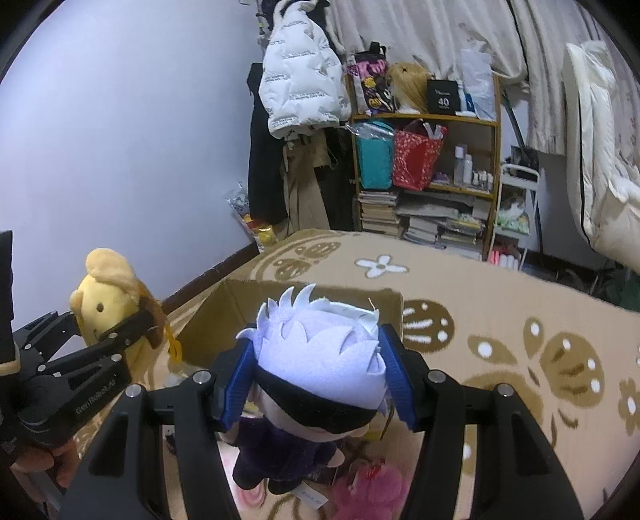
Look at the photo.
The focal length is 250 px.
[request] Compute the depth of the white-haired doll at pixel (x=315, y=372) in camera coordinates. Report lengths in inches. Number only.
[reply] 3.6
[request] How long would a straight line from point (x=268, y=160) to the white-haired doll at pixel (x=315, y=372) be? Report lengths in inches. Number only.
[reply] 44.9
[request] Tell me the distance from the viewpoint to point (x=326, y=161). Report lengths in inches. Number only.
[reply] 46.2
[request] Straight-line distance, point (x=326, y=161) to point (x=379, y=421)? Report lengths in inches. Number only.
[reply] 47.1
[request] How much distance lies between point (x=330, y=276) and point (x=243, y=324), point to point? Report lengths in inches. Number only.
[reply] 8.0
